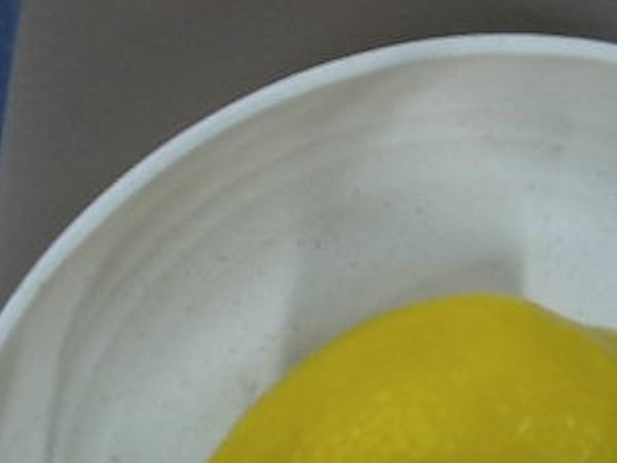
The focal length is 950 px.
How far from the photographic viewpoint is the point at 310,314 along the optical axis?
0.184 metres

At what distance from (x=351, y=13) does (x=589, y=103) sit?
0.046m

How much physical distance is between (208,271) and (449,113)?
0.174 ft

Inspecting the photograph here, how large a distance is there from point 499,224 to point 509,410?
4.1cm

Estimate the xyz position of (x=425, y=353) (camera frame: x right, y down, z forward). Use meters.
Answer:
(0.020, 0.021, 0.163)

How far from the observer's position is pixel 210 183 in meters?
0.166

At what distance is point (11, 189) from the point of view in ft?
0.583

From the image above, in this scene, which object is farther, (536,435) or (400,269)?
(400,269)

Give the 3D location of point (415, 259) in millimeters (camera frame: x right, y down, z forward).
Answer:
(21, 5, 184)

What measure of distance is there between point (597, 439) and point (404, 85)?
6.7 cm

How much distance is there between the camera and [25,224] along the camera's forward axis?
0.180 m

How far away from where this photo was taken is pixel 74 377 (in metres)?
0.176

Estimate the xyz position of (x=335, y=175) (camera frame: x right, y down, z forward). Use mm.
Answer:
(5, -10, 175)

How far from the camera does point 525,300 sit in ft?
0.616

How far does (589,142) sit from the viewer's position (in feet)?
0.574

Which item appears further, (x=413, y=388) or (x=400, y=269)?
(x=400, y=269)

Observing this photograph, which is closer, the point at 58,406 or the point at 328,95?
the point at 328,95

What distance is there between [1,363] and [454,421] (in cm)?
7.4

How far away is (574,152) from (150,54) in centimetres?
8.1

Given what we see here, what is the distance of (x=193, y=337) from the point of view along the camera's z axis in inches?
7.16

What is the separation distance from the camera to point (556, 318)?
170 mm
